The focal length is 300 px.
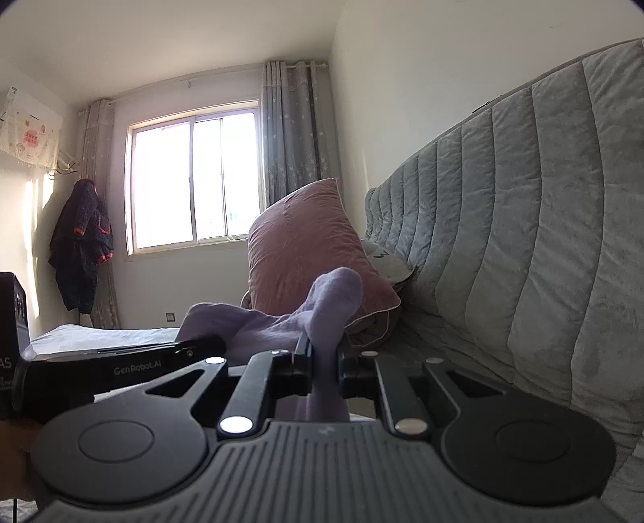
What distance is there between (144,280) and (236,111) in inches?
73.15

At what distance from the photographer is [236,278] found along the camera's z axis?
2570mm

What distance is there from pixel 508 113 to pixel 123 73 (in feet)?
10.366

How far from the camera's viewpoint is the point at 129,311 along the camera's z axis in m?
2.429

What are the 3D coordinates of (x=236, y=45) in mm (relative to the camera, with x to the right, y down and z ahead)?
(-796, -2000, 2070)

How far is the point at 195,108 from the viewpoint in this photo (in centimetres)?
244.3

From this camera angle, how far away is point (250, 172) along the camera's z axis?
2.705 metres

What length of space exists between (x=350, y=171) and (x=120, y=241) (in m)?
2.240

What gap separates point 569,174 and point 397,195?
851 mm

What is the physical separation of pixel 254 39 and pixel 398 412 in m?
2.902

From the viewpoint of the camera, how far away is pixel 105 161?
2326 mm

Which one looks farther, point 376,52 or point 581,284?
point 376,52

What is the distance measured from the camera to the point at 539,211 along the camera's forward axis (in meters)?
0.423

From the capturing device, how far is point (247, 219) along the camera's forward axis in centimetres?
274.8

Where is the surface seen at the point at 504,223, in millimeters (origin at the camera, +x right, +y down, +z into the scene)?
(360, -88, 518)

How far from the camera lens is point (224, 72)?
2427mm

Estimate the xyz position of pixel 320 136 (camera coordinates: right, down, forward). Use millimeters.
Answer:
(-34, -1184, 2528)

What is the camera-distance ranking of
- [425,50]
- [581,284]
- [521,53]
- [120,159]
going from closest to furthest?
[581,284] < [521,53] < [425,50] < [120,159]

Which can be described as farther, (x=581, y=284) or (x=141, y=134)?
(x=141, y=134)

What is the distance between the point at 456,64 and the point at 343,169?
184.6cm

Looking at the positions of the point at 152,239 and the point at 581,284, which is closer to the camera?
the point at 581,284

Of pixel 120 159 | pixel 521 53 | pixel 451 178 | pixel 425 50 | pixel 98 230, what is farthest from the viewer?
pixel 120 159

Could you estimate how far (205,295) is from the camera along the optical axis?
8.298 ft
